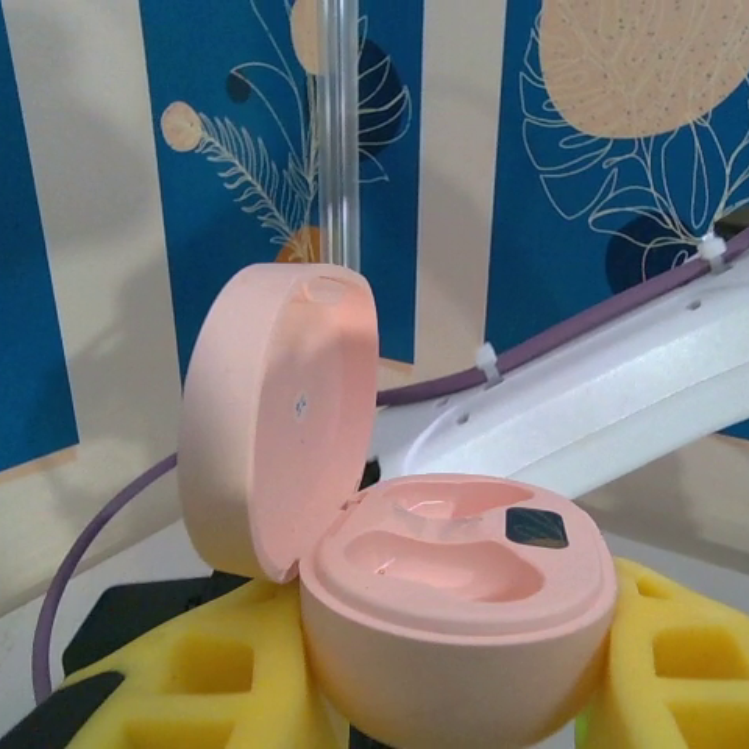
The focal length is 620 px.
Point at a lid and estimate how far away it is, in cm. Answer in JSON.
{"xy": [280, 386], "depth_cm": 7.7}
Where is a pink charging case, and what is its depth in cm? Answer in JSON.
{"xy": [459, 635], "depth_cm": 6.0}
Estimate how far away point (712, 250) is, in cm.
23.6
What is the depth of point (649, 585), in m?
0.080
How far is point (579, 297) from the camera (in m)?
0.757
